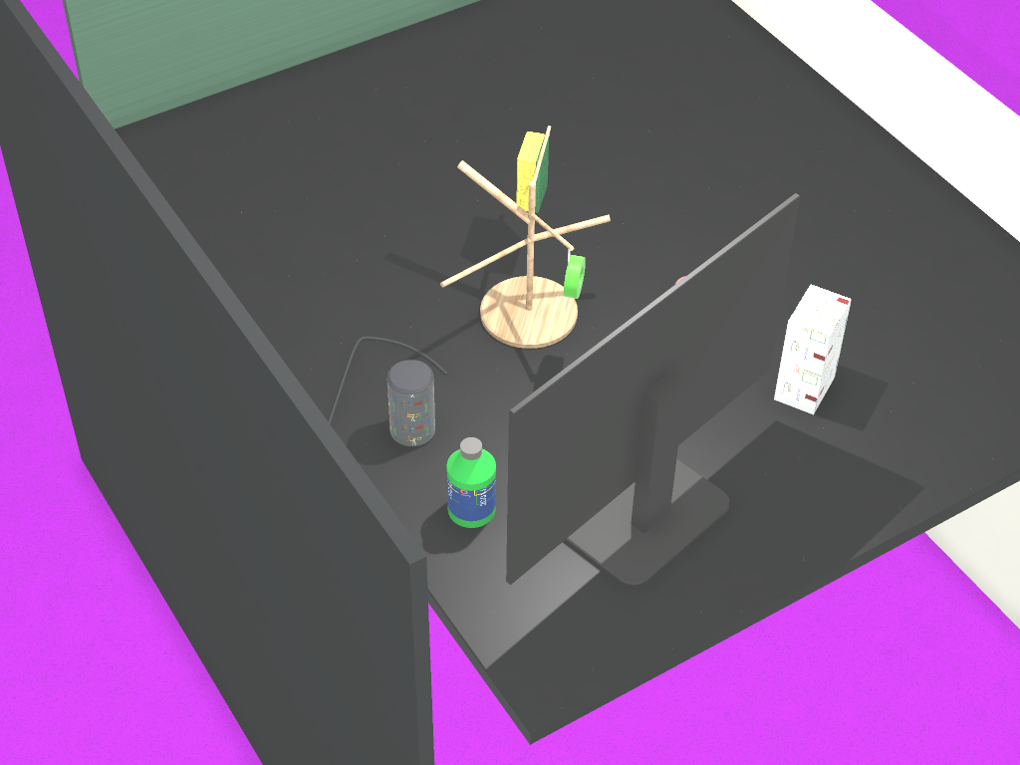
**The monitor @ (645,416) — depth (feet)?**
Approx. 7.5 feet

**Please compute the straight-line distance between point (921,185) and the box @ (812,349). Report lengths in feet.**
Approx. 1.9 feet

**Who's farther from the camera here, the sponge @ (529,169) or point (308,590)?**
The sponge @ (529,169)

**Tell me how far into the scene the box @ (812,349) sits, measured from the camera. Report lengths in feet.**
Approx. 8.3 feet

